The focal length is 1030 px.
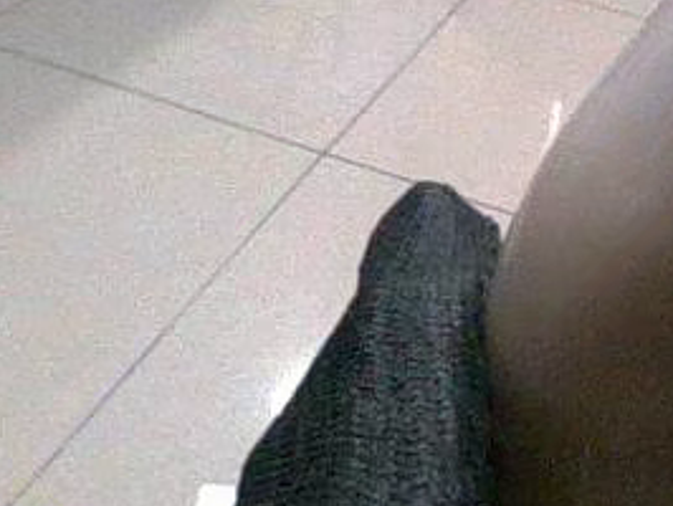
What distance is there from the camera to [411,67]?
1295 millimetres

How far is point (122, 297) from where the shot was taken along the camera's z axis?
993mm

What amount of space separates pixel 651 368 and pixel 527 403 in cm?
1.1

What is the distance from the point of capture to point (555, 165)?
0.225 feet

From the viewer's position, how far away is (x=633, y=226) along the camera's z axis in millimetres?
59

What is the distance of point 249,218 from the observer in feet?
3.528

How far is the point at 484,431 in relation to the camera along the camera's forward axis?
6.3 cm

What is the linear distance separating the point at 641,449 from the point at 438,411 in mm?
13

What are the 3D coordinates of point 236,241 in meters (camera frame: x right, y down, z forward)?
(-0.096, -0.013, 1.052)

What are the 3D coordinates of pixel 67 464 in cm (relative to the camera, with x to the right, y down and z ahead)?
(-20.5, 16.1, 86.1)

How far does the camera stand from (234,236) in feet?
3.461

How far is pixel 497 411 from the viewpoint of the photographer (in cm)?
7.2

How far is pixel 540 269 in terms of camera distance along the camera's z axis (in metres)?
0.066

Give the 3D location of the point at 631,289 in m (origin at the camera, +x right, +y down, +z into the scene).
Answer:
(0.017, 0.002, 0.059)

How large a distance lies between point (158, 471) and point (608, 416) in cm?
82.1

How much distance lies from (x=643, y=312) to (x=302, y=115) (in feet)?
3.841
